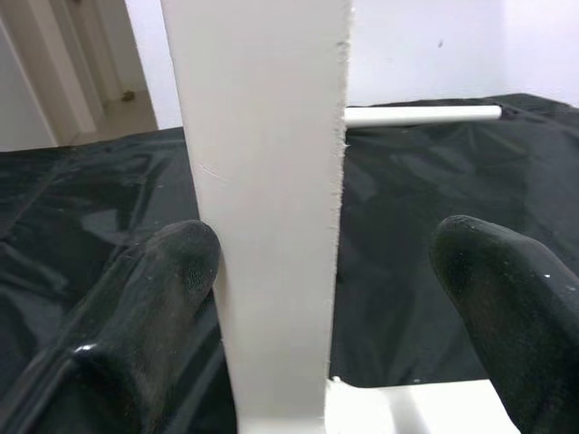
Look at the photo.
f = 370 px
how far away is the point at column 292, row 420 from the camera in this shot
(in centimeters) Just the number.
14.5
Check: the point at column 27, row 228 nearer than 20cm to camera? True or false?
False.
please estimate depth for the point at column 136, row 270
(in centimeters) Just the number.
6.7
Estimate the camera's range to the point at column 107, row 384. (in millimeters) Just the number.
56
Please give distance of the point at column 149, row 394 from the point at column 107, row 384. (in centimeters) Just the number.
1.0
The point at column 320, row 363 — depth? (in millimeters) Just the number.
125
